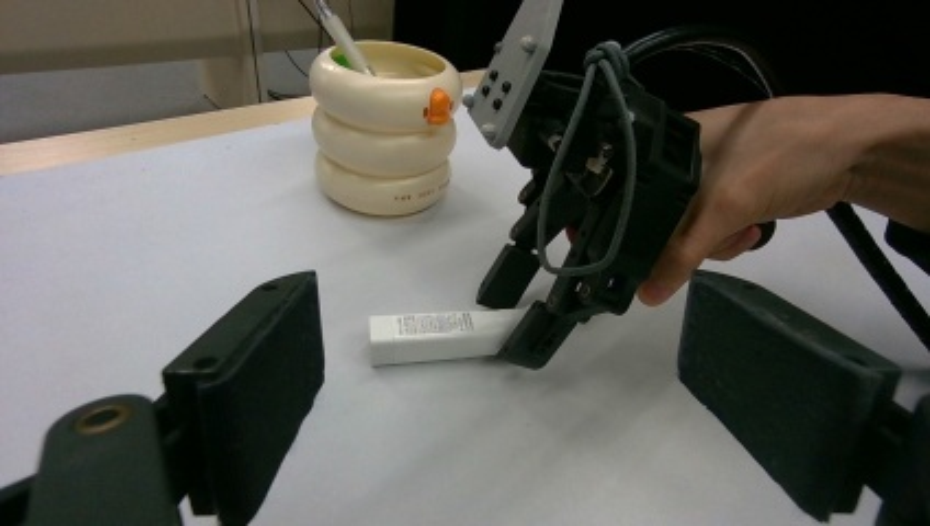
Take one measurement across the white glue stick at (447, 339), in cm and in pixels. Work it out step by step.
True size ≈ 2.4 cm
Opposite edges: (446, 311), (449, 357)
Size in pixels = √((449 − 446)² + (357 − 311)²) = 46 px
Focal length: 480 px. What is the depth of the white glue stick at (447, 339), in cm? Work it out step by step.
Depth = focal length × true size ÷ size in pixels = 480 × 2.4 ÷ 46 = 25.0 cm
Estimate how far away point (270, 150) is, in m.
0.401
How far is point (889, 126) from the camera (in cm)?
20.2
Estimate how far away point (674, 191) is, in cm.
18.1
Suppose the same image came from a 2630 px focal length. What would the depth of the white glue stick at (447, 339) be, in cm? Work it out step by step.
Depth = focal length × true size ÷ size in pixels = 2630 × 2.4 ÷ 46 = 137.2 cm
